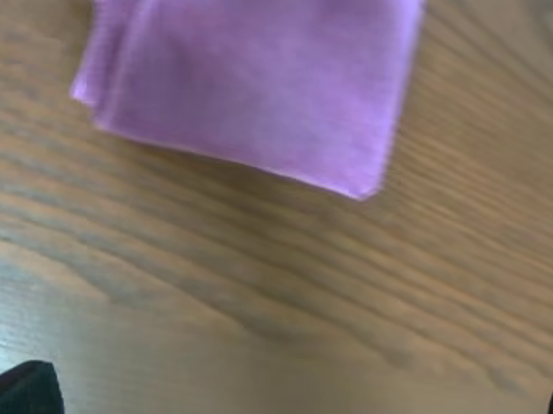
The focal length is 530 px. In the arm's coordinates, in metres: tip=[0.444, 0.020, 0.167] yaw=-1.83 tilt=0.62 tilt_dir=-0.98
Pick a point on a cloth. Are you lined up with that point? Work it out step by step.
Cloth: at (251, 48)
Spot straight below the gripper: (141, 270)
Error right in the image ≈ 0.041 m
Error up in the image ≈ 0.102 m
Image right, in the arm's axes = (cos(yaw), sin(yaw)) = (cos(-1.83), sin(-1.83)) = (-0.256, -0.967)
Image up, in the arm's axes = (-sin(yaw), cos(yaw)) = (0.967, -0.256)
Move = error right · image right + error up · image up = 0.041 · (-0.256, -0.967) + 0.102 · (0.967, -0.256) = (0.088, -0.066) m
Target = tip + move = (0.444, 0.020) + (0.088, -0.066) = (0.532, -0.046) m
Length of the move = √(0.088² + (-0.066)²) = 0.110 m
Lined up (within 0.02 m)? 0.110 ≥ 0.02, so no
